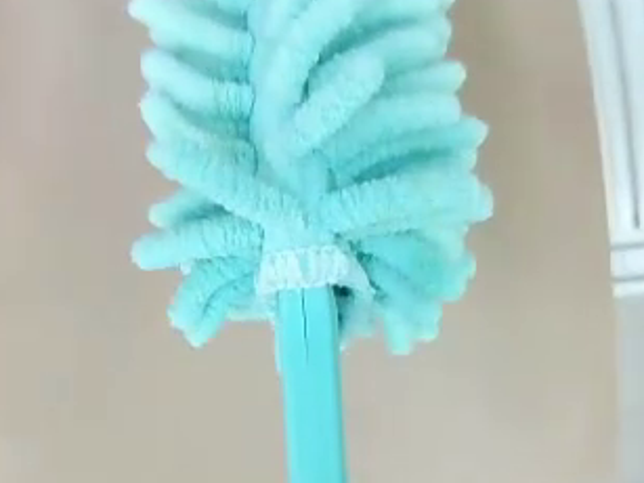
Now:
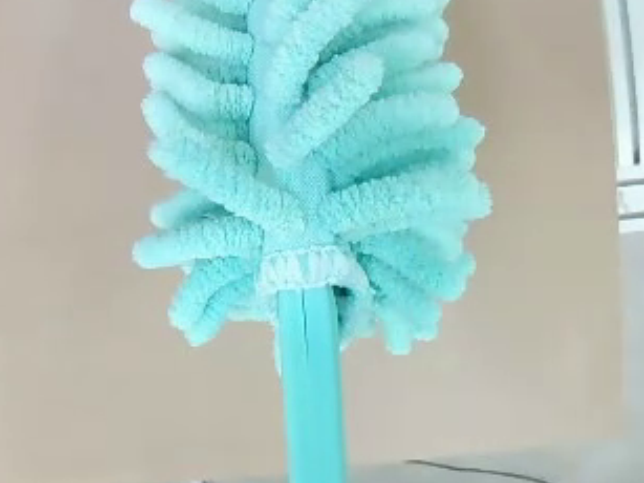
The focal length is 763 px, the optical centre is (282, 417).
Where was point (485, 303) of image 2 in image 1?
[487, 364]
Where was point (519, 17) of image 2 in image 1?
[516, 88]
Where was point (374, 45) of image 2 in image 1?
moved
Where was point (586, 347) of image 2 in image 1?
[586, 406]
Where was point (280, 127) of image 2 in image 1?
moved
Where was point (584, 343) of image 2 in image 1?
[584, 402]
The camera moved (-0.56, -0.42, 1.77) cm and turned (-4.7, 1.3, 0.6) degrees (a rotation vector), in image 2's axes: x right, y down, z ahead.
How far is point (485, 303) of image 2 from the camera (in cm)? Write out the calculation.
Match in image 1: (487, 364)
Lens distortion: small
Corrected for the turn = (487, 364) rotated by (4.7, -1.3, -0.6) degrees = (469, 299)
Shift in x = 469 - 485 = -16 px
Pixels from centre = 469 - 282 = 187 px
Depth = (focal length * move right - pixels from centre * move ahead) / shift = (763 * (-0.56) - 187 * 1.77) / (-16) = (-427.28 - 330.99) / (-16) = -758.27 / (-16) = 47.4 cm
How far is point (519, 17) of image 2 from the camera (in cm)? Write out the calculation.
Match in image 1: (516, 88)
Lens distortion: too large to triangulate
Depth ~ 34.1 cm
